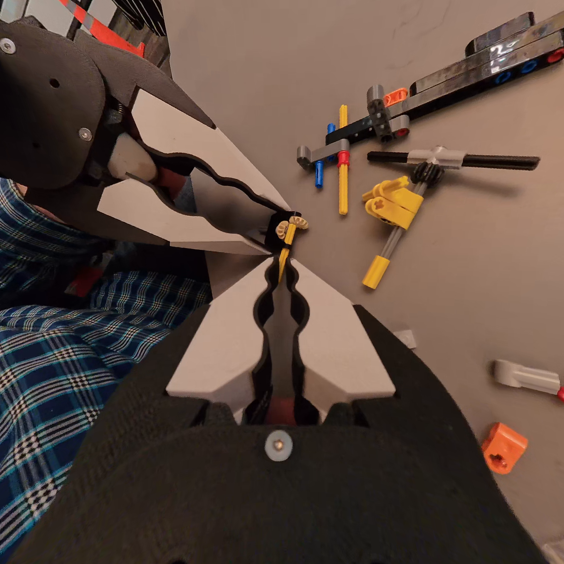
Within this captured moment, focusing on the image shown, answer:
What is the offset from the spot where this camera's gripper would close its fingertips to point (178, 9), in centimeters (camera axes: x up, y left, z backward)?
(42.0, 16.6, -22.6)

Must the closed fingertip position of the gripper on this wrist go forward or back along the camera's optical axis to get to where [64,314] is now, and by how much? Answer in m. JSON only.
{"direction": "forward", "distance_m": 0.034}

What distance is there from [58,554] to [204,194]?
0.233m

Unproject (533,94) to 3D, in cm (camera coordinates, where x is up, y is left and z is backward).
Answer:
(8.0, -10.7, -10.1)

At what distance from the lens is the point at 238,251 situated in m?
0.156

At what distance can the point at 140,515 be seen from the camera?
40 mm

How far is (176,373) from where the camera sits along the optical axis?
0.068 metres

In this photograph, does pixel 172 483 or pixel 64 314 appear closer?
pixel 172 483

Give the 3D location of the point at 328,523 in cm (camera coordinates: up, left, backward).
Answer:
(-4.1, -0.8, -4.0)

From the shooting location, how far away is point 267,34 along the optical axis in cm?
21.4

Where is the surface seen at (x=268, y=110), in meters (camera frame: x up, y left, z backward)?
(0.142, 0.011, -0.196)

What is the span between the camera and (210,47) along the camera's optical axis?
27.0 cm

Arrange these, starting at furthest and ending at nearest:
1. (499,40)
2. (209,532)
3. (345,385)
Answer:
(499,40), (345,385), (209,532)

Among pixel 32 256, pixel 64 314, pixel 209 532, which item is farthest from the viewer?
pixel 32 256

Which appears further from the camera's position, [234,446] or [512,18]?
[512,18]

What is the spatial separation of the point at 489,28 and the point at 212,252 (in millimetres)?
209

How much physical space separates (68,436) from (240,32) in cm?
35.0

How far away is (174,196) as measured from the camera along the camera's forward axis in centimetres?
19.2

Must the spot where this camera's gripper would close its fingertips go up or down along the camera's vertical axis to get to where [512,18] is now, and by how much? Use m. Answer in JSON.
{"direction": "up", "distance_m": 0.106}

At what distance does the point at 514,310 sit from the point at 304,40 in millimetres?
232

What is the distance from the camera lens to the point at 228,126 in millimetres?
225

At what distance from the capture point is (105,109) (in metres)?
0.121

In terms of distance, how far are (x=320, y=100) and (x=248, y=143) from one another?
6.8 cm

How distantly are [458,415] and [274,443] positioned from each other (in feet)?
0.152

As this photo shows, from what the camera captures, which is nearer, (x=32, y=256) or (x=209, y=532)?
(x=209, y=532)

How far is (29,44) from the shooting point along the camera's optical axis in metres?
0.108

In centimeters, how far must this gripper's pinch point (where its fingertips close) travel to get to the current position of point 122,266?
22.3
